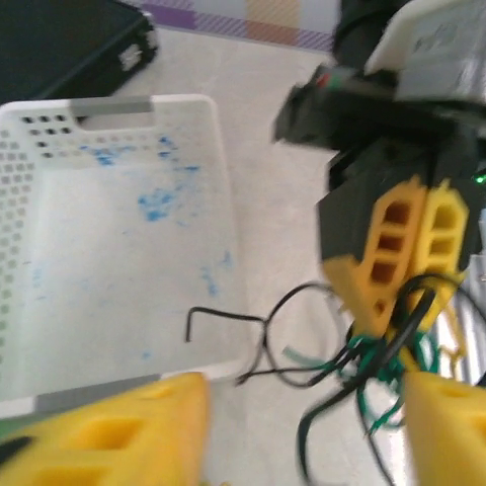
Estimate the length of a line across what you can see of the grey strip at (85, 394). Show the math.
True span ≈ 7.0 cm
Edges: (35, 405), (146, 383)
Span in pixels = √((146 − 35)² + (405 − 383)²) = 113 px
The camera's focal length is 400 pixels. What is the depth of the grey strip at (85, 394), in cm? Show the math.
Distance = focal length × true span / span in pixels = 400 × 7.0 / 113 = 24.8 cm
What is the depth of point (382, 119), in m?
0.146
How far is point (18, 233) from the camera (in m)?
0.382
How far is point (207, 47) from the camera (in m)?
0.598
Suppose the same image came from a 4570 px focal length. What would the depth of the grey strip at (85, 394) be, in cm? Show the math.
Distance = focal length × true span / span in pixels = 4570 × 7.0 / 113 = 283.1 cm
